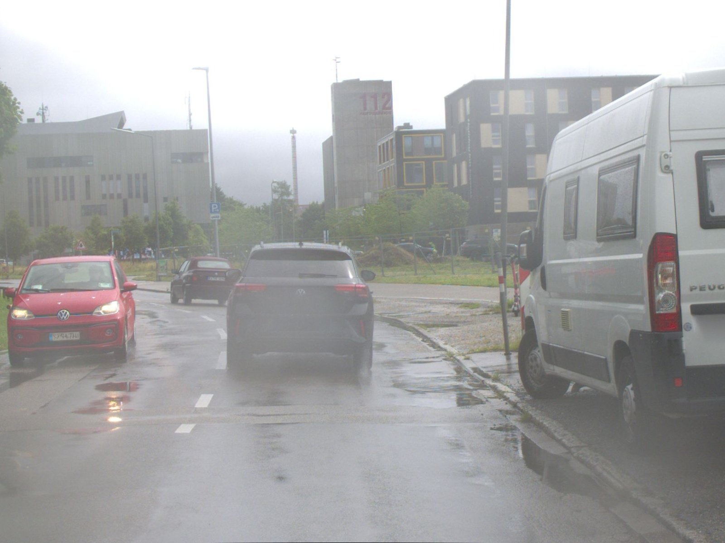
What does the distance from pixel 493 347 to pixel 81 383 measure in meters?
6.31

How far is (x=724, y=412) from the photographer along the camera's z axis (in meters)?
9.39

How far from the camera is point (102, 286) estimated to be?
21.8 m

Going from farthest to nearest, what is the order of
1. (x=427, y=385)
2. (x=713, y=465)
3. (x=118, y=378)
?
(x=118, y=378) → (x=427, y=385) → (x=713, y=465)

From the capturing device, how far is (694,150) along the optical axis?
31.2 ft

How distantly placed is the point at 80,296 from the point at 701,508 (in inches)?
551

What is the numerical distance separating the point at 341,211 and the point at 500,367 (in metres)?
2.57

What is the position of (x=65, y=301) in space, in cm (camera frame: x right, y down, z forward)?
(-419, 42, 2188)

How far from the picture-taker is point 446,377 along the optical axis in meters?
17.7

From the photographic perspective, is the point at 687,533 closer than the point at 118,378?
Yes

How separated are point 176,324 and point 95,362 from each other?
4330 mm

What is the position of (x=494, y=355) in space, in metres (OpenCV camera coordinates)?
(1.67, 1.06, 19.65)

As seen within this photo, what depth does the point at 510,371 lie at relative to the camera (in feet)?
55.3

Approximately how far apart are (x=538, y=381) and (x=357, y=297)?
12.7 ft

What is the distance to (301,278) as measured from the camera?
17.8m

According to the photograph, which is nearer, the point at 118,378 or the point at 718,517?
the point at 718,517

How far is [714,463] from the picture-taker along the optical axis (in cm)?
984

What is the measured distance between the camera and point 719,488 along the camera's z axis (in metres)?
9.19

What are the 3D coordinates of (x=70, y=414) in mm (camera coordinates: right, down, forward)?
(-2623, 1282, 13923)

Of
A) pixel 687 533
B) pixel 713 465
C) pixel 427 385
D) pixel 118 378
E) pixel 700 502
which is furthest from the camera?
pixel 118 378

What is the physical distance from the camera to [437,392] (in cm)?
1718

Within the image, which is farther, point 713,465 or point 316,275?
point 316,275

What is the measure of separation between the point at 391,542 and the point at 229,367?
1055 cm
